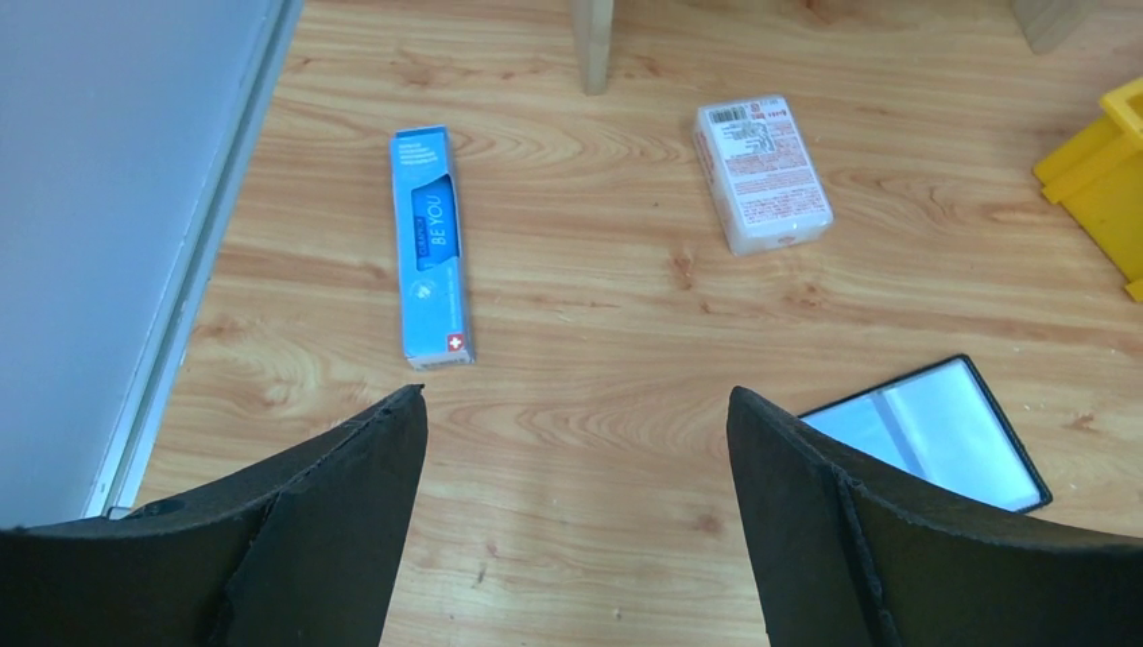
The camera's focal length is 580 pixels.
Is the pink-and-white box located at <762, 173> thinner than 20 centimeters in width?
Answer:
Yep
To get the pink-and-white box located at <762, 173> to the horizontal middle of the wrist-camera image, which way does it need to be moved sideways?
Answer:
Left
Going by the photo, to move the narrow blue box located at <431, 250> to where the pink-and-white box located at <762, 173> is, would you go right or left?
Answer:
Right
